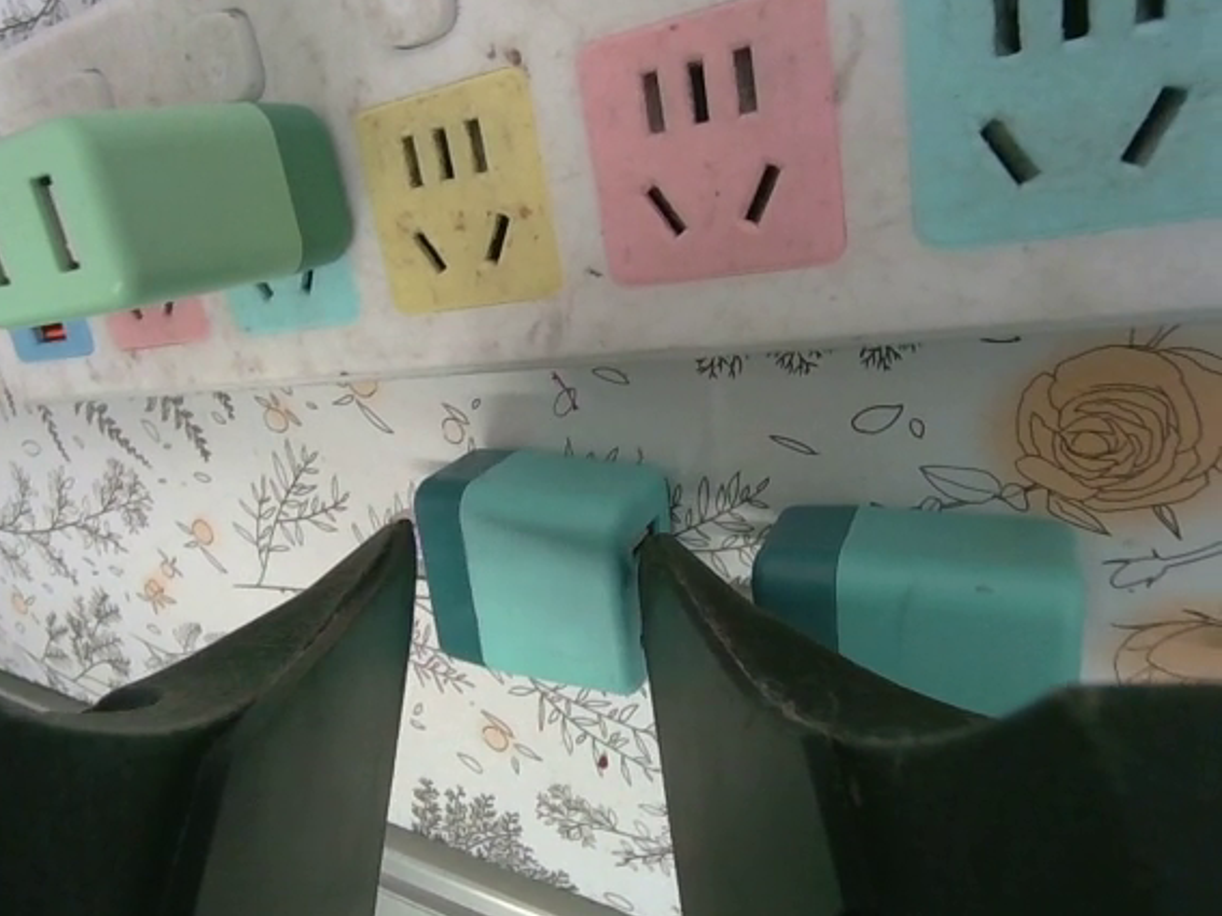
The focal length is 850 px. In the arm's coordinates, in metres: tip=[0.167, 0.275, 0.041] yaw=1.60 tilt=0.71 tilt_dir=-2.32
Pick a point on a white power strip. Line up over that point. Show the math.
White power strip: pixel (554, 18)
Spot straight below the gripper: (541, 540)
Error right in the picture ≈ 0.004 m
Error up in the picture ≈ 0.084 m
Picture right, in the arm's axes = (cos(yaw), sin(yaw)) = (cos(1.60), sin(1.60)) = (-0.029, 1.000)
Picture up, in the arm's axes = (-sin(yaw), cos(yaw)) = (-1.000, -0.029)
Move = error right × picture right + error up × picture up = 0.004 × (-0.029, 1.000) + 0.084 × (-1.000, -0.029) = (-0.084, 0.002) m
Target = tip + move = (0.167, 0.275) + (-0.084, 0.002) = (0.083, 0.277) m
Length of the move = √((-0.084)² + 0.002²) = 0.084 m
Lined up before moving (within 0.02 m)? 0.084 ≥ 0.02, so no
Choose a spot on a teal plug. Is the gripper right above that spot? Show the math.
Teal plug: pixel (563, 572)
Spot straight below the gripper: (541, 540)
Error right in the picture ≈ 0.005 m
Error up in the picture ≈ -0.006 m
Picture right, in the arm's axes = (cos(yaw), sin(yaw)) = (cos(1.60), sin(1.60)) = (-0.029, 1.000)
Picture up, in the arm's axes = (-sin(yaw), cos(yaw)) = (-1.000, -0.029)
Move = error right × picture right + error up × picture up = 0.005 × (-0.029, 1.000) + (-0.006) × (-1.000, -0.029) = (0.006, 0.005) m
Target = tip + move = (0.167, 0.275) + (0.006, 0.005) = (0.173, 0.280) m
Length of the move = √(0.006² + 0.005²) = 0.008 m
Lined up (within 0.02 m)? 0.008 < 0.02, so yes
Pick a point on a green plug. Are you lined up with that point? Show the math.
Green plug: pixel (123, 210)
Spot straight below the gripper: (541, 540)
Error right in the picture ≈ -0.034 m
Error up in the picture ≈ 0.060 m
Picture right, in the arm's axes = (cos(yaw), sin(yaw)) = (cos(1.60), sin(1.60)) = (-0.029, 1.000)
Picture up, in the arm's axes = (-sin(yaw), cos(yaw)) = (-1.000, -0.029)
Move = error right × picture right + error up × picture up = -0.034 × (-0.029, 1.000) + 0.060 × (-1.000, -0.029) = (-0.059, -0.036) m
Target = tip + move = (0.167, 0.275) + (-0.059, -0.036) = (0.108, 0.239) m
Length of the move = √((-0.059)² + (-0.036)²) = 0.069 m
Lined up (within 0.02 m)? 0.069 ≥ 0.02, so no
